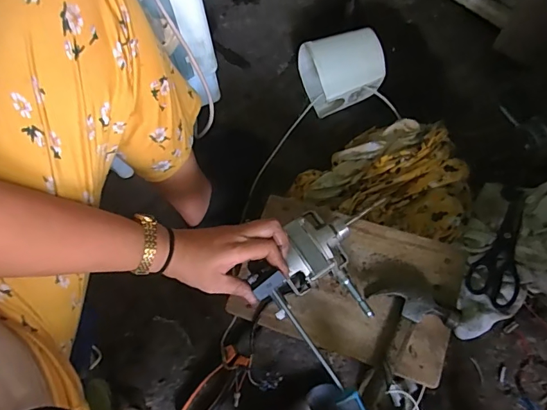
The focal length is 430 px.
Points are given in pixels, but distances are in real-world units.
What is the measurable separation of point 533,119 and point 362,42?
12.93 inches

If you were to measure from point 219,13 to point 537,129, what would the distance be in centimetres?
67.9

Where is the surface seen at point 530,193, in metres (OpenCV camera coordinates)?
(0.440, -0.020, 0.736)

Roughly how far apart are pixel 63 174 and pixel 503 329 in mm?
678

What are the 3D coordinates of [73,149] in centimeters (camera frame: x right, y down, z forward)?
(-18.9, -5.2, 40.4)

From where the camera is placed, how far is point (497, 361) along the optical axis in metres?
0.679

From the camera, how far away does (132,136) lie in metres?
0.488

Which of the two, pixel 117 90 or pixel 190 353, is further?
pixel 190 353

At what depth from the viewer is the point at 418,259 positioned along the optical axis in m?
0.575

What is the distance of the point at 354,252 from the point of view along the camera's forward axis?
0.584m

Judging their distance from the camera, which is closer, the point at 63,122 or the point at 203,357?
the point at 63,122

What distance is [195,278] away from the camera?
1.535 feet

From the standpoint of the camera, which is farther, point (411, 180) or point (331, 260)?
point (411, 180)

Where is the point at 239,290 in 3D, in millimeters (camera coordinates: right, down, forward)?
(-37, 94, 474)

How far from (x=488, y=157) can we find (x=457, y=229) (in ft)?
0.619

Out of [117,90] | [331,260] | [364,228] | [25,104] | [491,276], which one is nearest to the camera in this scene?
[25,104]

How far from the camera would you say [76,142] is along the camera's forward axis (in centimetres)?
40.4

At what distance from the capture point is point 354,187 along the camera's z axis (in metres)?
0.750

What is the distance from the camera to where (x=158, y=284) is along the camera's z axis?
767 mm

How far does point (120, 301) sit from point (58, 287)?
341mm

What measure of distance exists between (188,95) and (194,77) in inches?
7.08

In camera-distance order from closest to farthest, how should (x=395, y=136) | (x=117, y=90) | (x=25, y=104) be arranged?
(x=25, y=104) → (x=117, y=90) → (x=395, y=136)

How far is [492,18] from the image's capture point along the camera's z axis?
86.2cm
